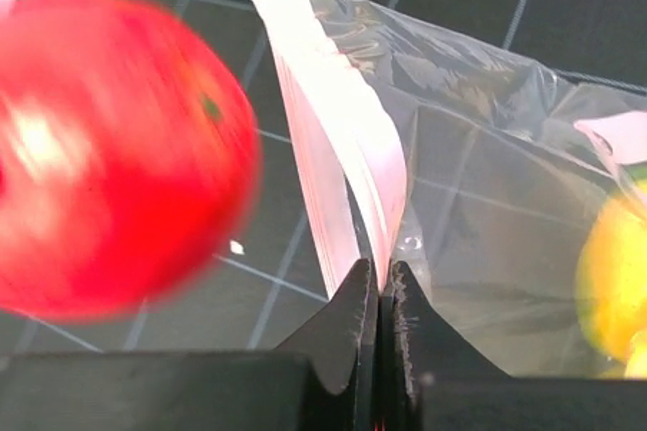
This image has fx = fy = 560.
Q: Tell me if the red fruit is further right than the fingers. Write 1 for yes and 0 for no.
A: 0
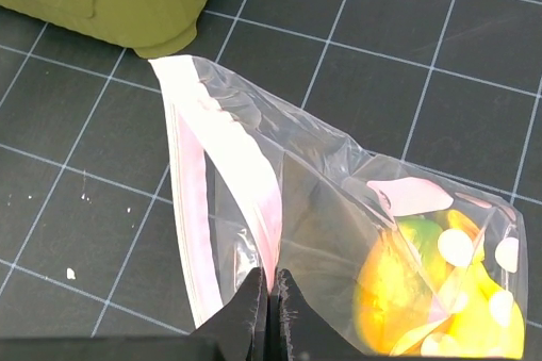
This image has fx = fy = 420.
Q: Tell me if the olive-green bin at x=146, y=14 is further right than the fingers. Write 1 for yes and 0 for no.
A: 0
